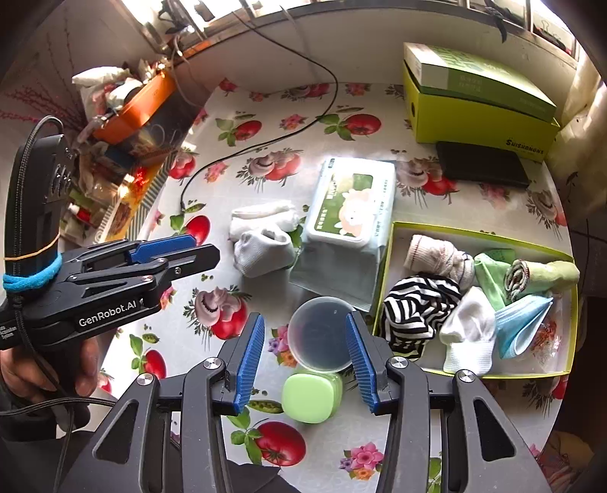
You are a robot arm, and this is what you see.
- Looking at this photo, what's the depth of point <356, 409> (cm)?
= 21.4
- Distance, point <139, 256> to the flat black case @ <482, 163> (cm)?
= 44.4
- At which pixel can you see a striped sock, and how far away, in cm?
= <417, 307>, 19.9 centimeters
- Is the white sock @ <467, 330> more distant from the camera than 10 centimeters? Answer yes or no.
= yes
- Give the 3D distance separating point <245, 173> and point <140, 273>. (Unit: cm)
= 32.6
